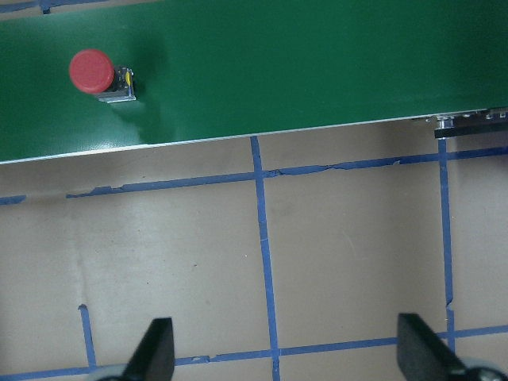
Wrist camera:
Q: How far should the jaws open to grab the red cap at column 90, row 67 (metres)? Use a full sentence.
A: The estimated width of the red cap at column 90, row 67 is 0.039 metres.
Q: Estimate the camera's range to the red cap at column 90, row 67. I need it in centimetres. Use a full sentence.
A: In this image, the depth of the red cap at column 90, row 67 is roughly 33.0 centimetres.
